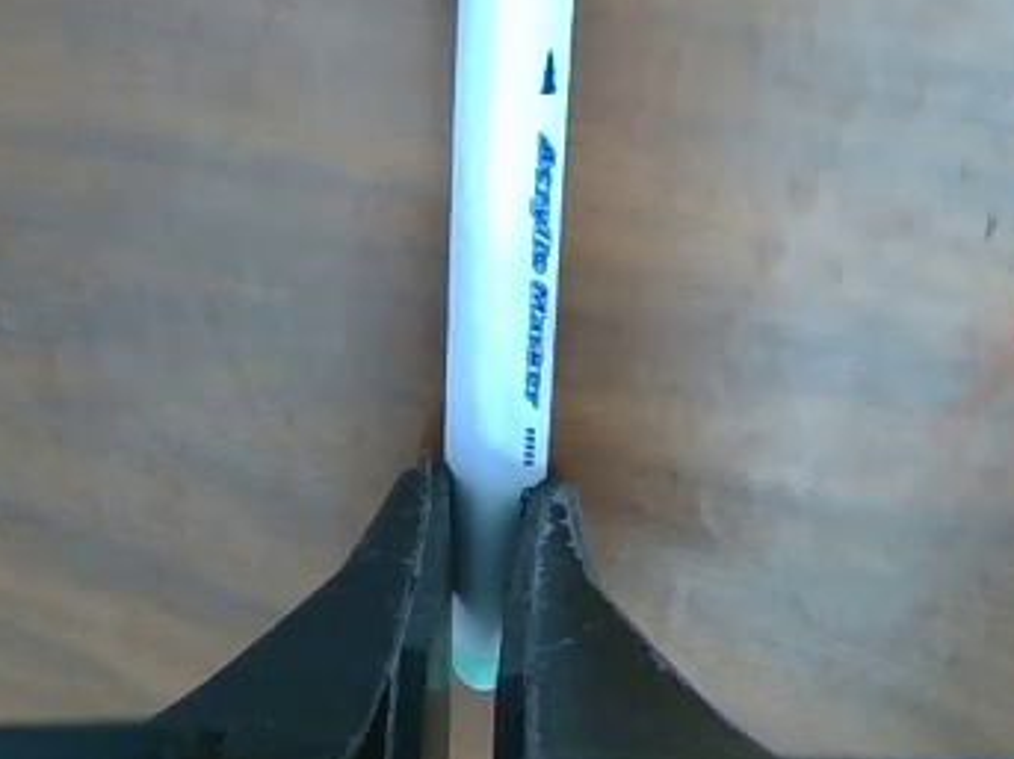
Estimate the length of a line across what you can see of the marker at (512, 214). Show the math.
Physical span ≈ 1.2 cm
Edges: (452, 212), (559, 216)
Span in pixels = √((559 − 452)² + (216 − 212)²) = 107 px
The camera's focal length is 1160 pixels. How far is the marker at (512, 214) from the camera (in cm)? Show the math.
Distance from the camera = focal length × physical span / span in pixels = 1160 × 1.2 / 107 = 13.0 cm
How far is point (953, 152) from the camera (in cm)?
13.7
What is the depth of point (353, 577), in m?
0.108
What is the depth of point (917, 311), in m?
0.144
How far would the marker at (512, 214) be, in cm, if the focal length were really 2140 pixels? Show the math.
Distance from the camera = focal length × physical span / span in pixels = 2140 × 1.2 / 107 = 24.0 cm
